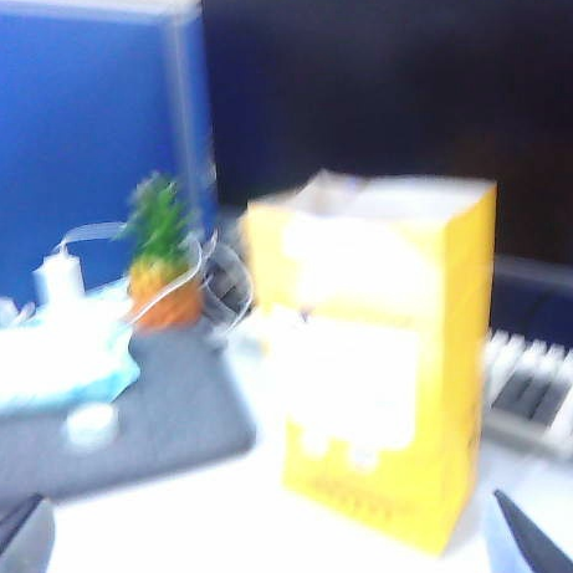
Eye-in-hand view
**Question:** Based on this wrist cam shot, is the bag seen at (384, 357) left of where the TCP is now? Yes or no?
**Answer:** no

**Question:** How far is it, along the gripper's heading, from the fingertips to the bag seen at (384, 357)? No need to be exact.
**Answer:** 24 cm

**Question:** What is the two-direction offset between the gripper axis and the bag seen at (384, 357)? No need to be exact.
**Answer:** right: 5 cm; down: 16 cm

